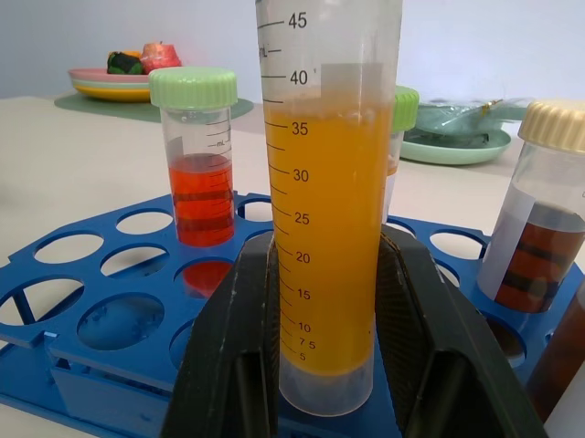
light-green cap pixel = (194,88)
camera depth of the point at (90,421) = 13.3 centimetres
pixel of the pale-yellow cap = (557,126)
